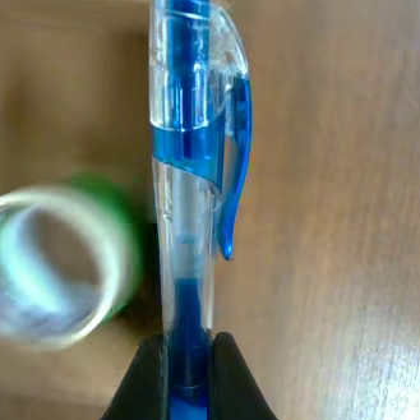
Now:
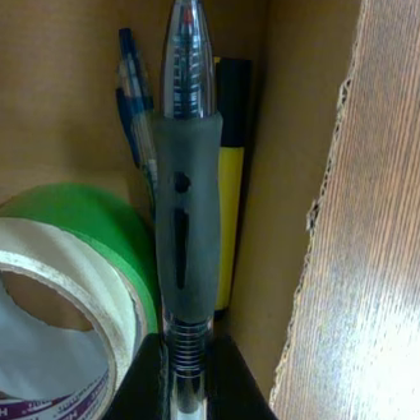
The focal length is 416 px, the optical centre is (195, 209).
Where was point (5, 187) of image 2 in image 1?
[45, 173]
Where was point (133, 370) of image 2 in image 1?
on the gripper
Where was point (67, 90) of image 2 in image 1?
[91, 110]
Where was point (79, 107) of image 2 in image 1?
[99, 123]
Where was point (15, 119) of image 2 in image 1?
[56, 128]
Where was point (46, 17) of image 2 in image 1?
[82, 64]
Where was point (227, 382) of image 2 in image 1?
on the gripper
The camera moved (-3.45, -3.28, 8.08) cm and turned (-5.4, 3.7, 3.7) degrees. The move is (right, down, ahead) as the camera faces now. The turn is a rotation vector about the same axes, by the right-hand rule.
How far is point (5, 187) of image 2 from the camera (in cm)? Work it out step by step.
Match in image 1: (45, 173)
Lens distortion: small
With the camera's turn undone = (45, 173) rotated by (5.4, -3.7, -3.7) degrees = (8, 143)
Parallax in y = 143 − 187 = -44 px
Pixels from centre = 143 − 209 = -66 px
Depth = (focal length × move down − pixels from centre × move ahead) ÷ parallax = (416 × (-3.28) − (-66) × 8.08) ÷ (-44) = (-1364.48 − (-533.28)) ÷ (-44) = -831.2 ÷ (-44) = 18.9 cm
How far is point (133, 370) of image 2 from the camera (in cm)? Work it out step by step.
Match in image 1: it moves with the camera, so can't triangulate
Depth ≈ 7.4 cm
